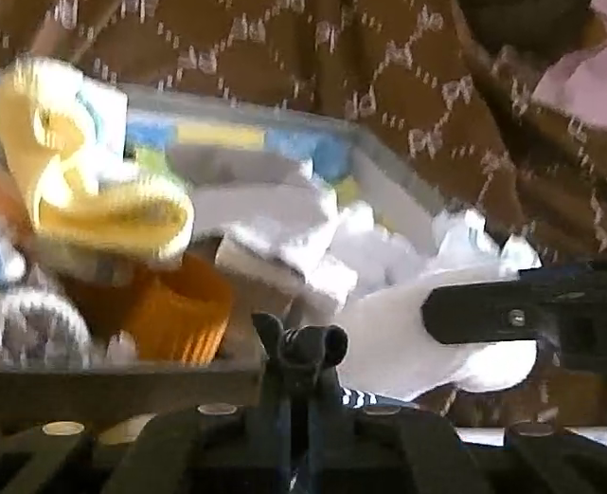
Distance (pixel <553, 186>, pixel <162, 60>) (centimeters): 34.9
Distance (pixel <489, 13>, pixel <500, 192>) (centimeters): 42.4
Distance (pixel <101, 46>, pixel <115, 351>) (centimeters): 32.7
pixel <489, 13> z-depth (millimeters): 837
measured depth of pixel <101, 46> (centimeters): 49.8
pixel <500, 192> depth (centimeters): 50.7
